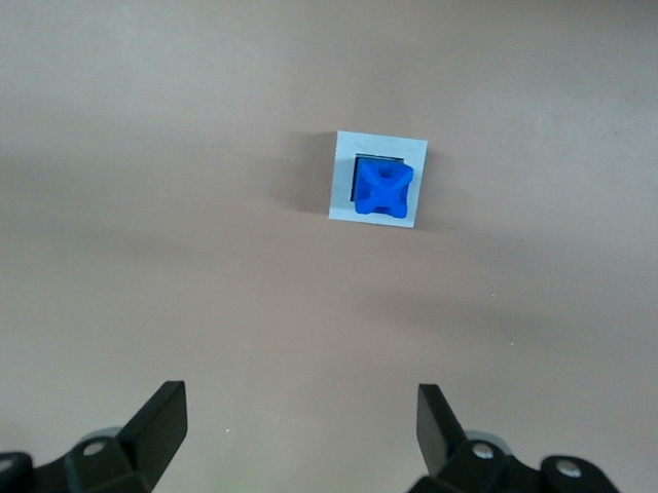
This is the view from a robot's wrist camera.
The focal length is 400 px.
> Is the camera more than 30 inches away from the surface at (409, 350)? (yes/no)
no
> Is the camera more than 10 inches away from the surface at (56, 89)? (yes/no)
yes
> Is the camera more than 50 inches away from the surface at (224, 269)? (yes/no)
no
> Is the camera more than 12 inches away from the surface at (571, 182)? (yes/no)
yes
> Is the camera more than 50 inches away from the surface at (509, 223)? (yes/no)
no
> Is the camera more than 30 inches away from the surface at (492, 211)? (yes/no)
no
